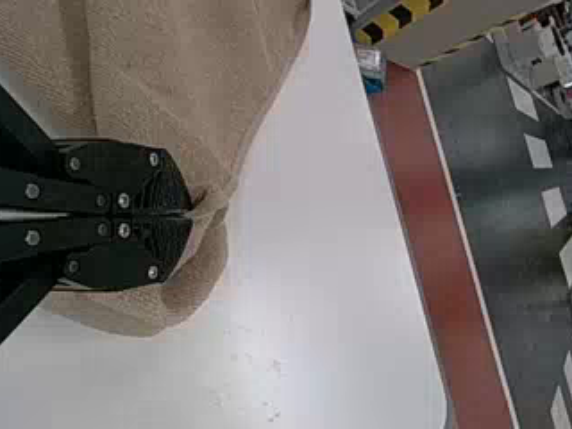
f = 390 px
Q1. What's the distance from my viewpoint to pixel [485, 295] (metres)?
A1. It's roughly 2.869 m from the lens.

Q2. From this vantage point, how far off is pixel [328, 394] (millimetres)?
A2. Looks like 342 mm.

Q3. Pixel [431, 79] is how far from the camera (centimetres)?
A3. Looks like 314.2 cm.

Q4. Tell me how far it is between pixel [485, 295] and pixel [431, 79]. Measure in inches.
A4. The distance is about 71.5 in.

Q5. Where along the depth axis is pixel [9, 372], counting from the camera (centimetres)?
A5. It's roughly 20.3 cm from the lens.

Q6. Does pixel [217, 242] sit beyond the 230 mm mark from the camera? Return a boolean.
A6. True

